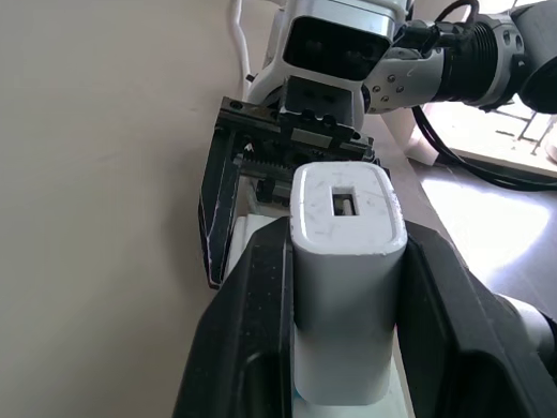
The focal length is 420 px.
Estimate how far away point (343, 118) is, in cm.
19.4
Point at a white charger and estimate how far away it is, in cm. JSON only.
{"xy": [345, 264], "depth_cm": 7.8}
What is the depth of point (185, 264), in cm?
18.1
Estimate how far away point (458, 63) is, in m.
0.283
